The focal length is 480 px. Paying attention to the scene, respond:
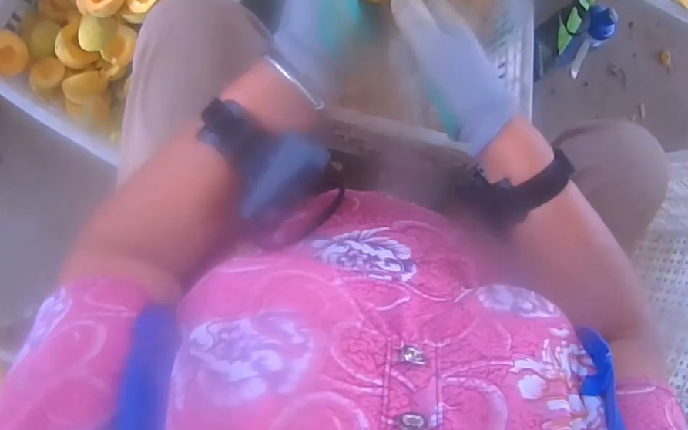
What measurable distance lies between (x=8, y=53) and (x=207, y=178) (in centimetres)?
48.3

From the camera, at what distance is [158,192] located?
1.004 feet

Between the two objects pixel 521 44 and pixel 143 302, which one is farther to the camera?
pixel 521 44

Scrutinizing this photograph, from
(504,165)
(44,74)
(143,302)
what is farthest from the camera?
(44,74)

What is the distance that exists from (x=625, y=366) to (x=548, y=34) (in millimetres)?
615

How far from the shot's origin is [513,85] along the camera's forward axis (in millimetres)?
624

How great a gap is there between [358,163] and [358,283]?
57.8 cm

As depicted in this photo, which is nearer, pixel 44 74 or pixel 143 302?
pixel 143 302

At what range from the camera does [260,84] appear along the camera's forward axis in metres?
0.344

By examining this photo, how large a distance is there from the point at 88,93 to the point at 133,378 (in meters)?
0.501

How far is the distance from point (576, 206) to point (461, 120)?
111 millimetres

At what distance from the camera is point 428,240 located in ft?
1.156

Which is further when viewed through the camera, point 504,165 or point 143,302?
point 504,165

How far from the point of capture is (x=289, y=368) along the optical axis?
0.203m

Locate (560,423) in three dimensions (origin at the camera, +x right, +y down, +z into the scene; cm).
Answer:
(11.1, 10.9, 20.7)

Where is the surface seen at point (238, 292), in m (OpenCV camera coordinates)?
(-0.055, 0.042, 0.246)

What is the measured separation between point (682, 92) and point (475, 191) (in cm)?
94.3

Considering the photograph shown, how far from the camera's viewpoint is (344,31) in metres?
0.325

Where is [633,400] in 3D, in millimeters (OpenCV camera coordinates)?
(179, 119, 237)

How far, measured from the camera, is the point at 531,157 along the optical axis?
1.082ft

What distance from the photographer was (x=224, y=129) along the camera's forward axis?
1.046 ft

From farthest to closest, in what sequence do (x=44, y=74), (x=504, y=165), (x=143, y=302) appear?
(x=44, y=74)
(x=504, y=165)
(x=143, y=302)

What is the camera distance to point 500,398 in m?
0.217
